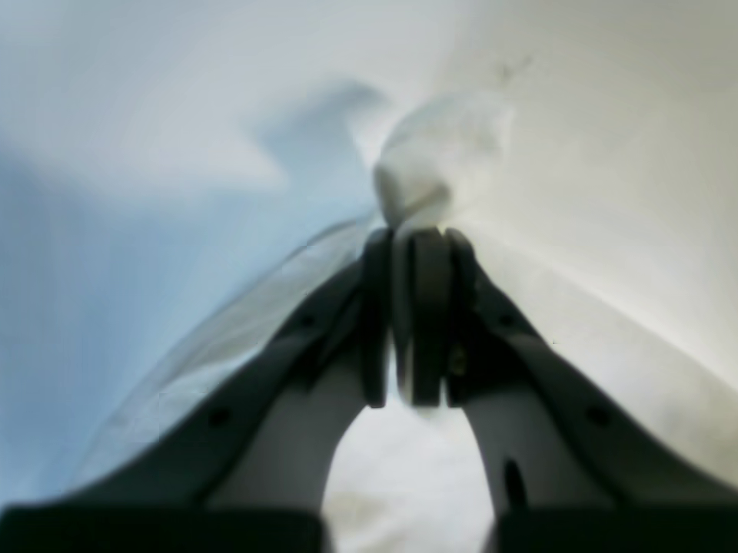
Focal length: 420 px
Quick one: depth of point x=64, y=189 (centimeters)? 14.0cm
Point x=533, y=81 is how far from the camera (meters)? 0.132m
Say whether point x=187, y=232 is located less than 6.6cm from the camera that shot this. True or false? false
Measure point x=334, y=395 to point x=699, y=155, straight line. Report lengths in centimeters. 14.1cm
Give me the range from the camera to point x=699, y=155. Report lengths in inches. 5.1in
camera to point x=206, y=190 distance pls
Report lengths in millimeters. 137mm
